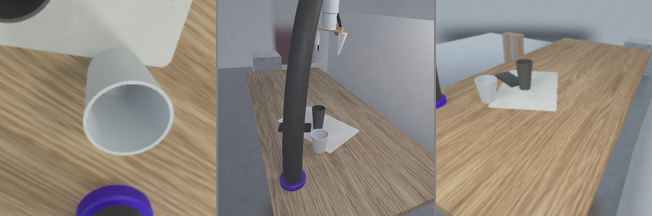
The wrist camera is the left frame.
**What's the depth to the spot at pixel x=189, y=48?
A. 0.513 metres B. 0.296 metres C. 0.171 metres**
A

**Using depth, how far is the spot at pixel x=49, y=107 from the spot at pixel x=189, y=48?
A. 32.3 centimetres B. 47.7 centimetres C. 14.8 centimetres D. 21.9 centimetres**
C

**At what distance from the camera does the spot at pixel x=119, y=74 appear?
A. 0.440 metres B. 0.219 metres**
A

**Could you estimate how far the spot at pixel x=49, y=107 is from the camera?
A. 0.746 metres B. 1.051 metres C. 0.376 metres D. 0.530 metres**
D

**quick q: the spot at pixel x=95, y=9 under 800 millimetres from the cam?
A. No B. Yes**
B

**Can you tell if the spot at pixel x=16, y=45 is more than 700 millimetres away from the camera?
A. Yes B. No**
B

